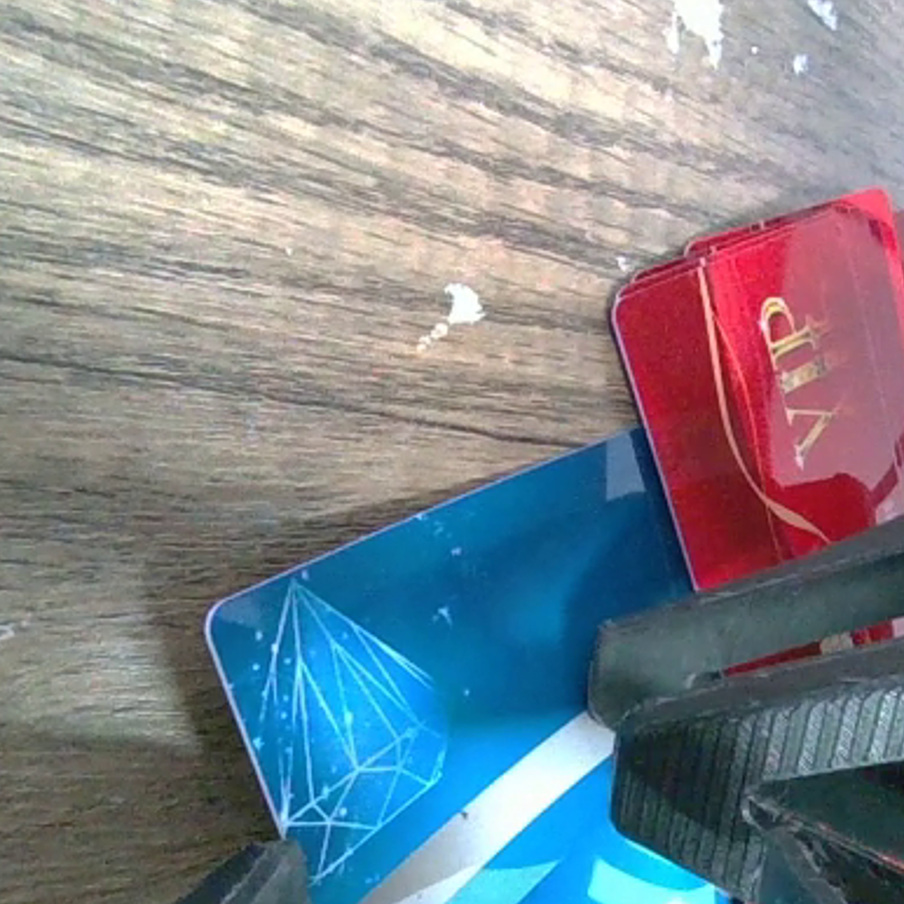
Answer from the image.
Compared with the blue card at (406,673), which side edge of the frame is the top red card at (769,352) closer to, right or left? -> right
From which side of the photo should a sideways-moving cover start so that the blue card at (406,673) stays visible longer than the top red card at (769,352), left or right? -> right
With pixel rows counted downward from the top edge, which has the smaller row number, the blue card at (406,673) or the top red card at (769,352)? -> the top red card
